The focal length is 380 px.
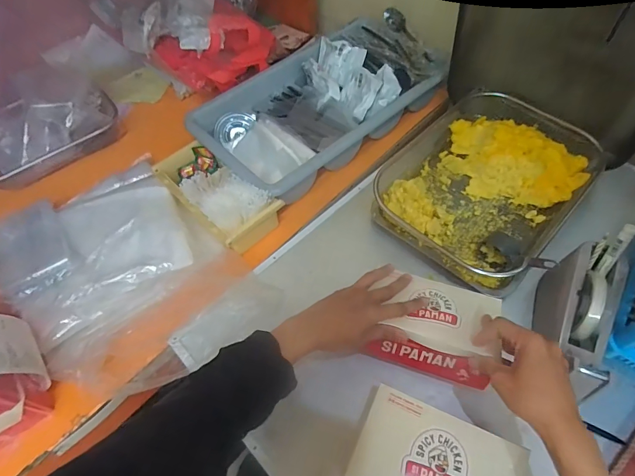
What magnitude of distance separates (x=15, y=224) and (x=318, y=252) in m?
0.505

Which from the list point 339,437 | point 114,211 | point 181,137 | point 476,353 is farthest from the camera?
point 181,137

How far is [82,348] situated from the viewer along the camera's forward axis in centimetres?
55.3

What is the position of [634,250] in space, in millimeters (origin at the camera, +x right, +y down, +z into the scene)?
(478, 19, 552)

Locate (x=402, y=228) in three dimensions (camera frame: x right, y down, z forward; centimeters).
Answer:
(14.0, -1.5, 61.5)

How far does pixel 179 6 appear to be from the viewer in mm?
841

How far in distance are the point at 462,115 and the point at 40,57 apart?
0.955 m

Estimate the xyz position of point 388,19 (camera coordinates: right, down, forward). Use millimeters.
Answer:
(154, -469, 819)

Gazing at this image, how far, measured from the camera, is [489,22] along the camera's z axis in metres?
0.719

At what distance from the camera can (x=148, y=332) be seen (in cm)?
58.9

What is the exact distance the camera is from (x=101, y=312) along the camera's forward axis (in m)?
0.613

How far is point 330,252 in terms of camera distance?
0.612 meters

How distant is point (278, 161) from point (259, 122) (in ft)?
0.268

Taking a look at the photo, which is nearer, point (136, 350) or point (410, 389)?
point (410, 389)

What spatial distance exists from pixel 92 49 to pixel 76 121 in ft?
0.910

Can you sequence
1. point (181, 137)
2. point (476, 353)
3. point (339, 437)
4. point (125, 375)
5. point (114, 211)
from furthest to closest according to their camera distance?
point (181, 137) → point (114, 211) → point (125, 375) → point (339, 437) → point (476, 353)

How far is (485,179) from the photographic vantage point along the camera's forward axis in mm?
673

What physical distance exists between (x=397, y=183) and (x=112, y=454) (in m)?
0.512

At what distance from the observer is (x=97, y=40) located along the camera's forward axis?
3.044ft

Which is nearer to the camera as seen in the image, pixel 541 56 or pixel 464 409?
pixel 464 409

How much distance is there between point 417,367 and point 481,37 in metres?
0.646

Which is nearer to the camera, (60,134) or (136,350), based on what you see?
(136,350)

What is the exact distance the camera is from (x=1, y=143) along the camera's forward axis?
769 mm
